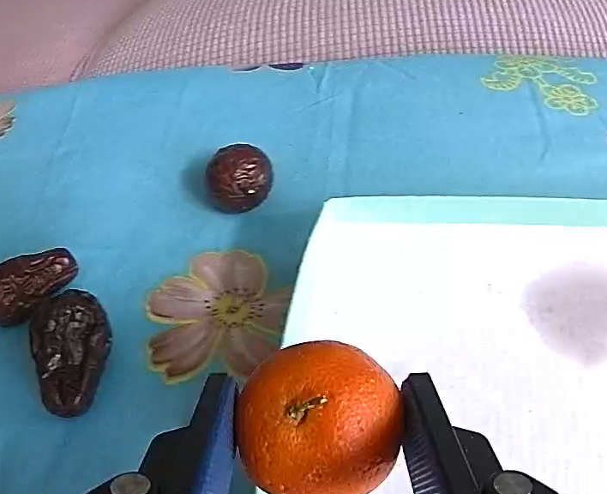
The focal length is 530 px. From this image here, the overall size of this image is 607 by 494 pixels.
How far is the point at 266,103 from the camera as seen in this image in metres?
0.325

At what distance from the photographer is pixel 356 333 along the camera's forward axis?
0.666 ft

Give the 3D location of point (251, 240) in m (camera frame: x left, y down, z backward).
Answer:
(0.025, -0.003, -0.252)

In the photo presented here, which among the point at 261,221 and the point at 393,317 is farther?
the point at 261,221

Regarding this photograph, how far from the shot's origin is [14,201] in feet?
0.990

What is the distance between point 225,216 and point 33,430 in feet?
0.461

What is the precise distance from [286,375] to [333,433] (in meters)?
0.017

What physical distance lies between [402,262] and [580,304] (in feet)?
0.259

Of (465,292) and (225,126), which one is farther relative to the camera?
(225,126)

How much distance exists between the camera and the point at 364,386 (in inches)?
4.17

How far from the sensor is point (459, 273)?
0.214 m

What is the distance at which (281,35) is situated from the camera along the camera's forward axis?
1.350 feet

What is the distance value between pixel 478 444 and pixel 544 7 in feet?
1.355

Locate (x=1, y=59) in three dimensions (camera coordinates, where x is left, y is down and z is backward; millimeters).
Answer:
(348, -215, -505)

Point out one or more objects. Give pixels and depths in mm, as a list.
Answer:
- orange [318,423]: 101 mm

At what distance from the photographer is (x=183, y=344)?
0.216 m

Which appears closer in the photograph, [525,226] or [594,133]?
[525,226]

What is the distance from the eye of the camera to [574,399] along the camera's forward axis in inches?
6.64
